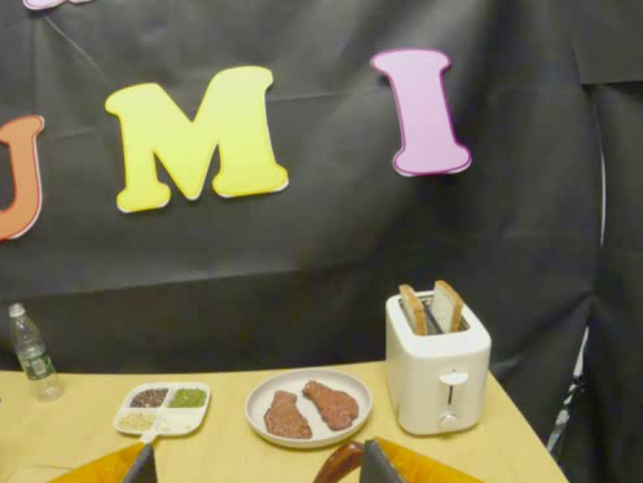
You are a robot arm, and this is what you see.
From the camera, how far is point x=356, y=49? [cm] A rough figure will do. It's roughly 82 centimetres from the lens.
what's the gap in depth from point x=62, y=459 to point x=62, y=415
[cm] A rough figure will do. Roughly 12 centimetres.
Please tell me the depth of point x=483, y=273 as seen from the camera. [cm] A rough figure will do. 87 centimetres, roughly.
Please give distance of point x=73, y=174 from point x=550, y=99. [cm] A rough figure will do. Best guess: 111 centimetres.
If I'm looking through this camera, how far away is point x=550, y=99? [cm] A rough figure will do. 83 centimetres, roughly.
Depth of point x=73, y=174 from the viewer? [cm] A rough figure will do. Its depth is about 78 centimetres.
Give the depth of point x=472, y=89 relative to the camera. [cm] A rough figure will do. I'd say 82 centimetres.
